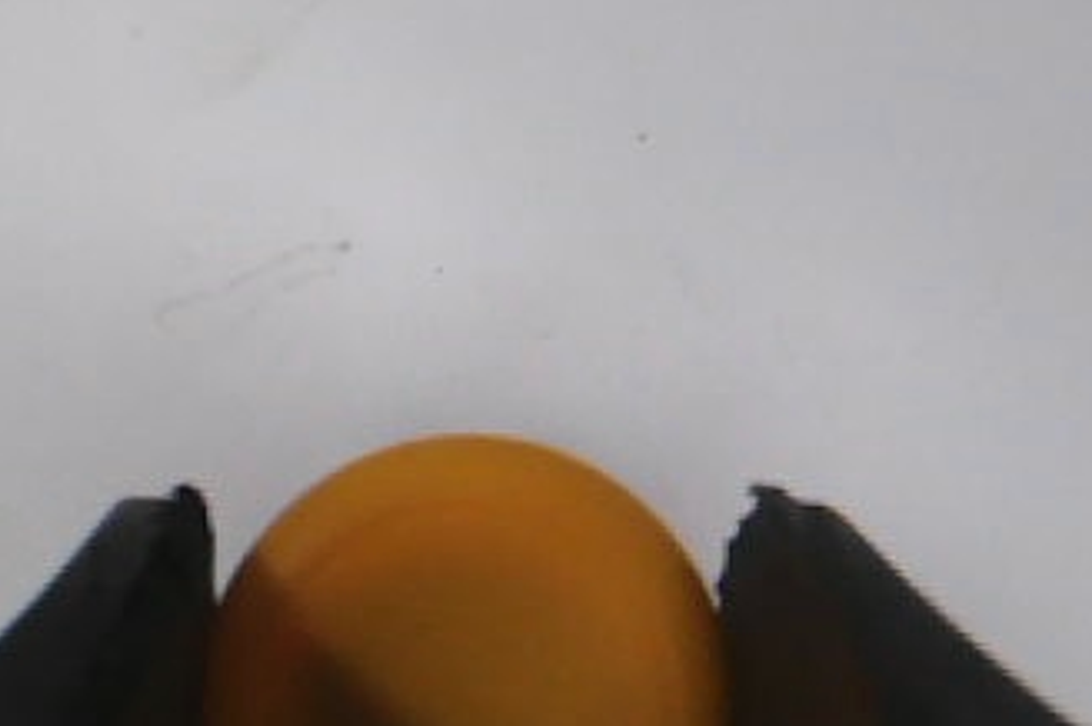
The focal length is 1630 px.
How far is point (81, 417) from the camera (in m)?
0.20
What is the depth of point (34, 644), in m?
0.10
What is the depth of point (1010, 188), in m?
0.20
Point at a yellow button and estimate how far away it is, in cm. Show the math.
Pixel: (464, 721)
Edges: (208, 721), (724, 721)
Size in pixels = 724 - 208 = 516 px
Physical size ~ 3.8 cm
Distance = focal length * physical size / size in pixels = 1630 * 3.8 / 516 = 12.0 cm
